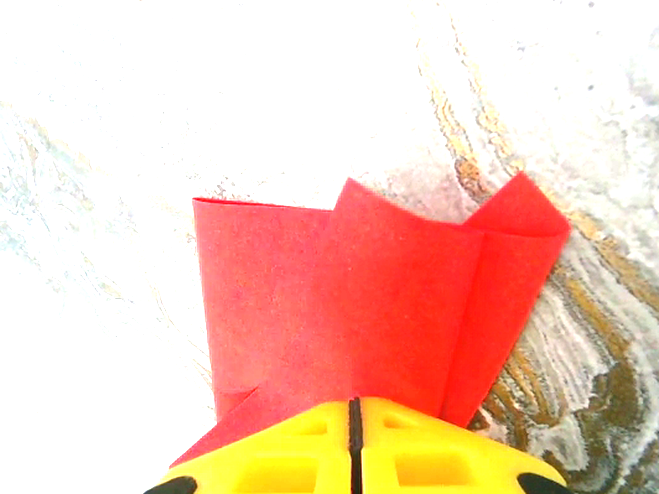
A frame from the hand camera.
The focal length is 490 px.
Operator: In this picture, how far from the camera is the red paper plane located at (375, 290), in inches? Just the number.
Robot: 3.3
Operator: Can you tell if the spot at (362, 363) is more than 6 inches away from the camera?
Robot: no
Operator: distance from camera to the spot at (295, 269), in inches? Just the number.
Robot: 3.8
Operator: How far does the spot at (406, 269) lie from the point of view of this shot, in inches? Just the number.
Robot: 3.1
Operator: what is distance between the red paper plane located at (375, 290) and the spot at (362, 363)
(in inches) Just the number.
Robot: 0.6
